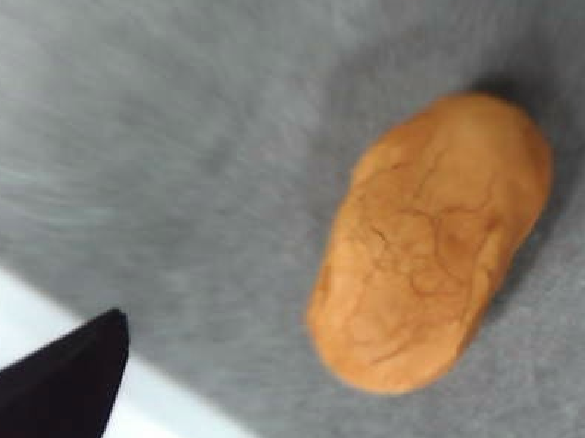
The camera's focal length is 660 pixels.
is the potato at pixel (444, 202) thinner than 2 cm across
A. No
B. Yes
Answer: A
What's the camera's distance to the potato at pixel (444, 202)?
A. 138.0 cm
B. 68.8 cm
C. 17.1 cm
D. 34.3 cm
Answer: C
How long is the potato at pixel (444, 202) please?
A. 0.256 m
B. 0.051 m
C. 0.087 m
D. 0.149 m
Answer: C
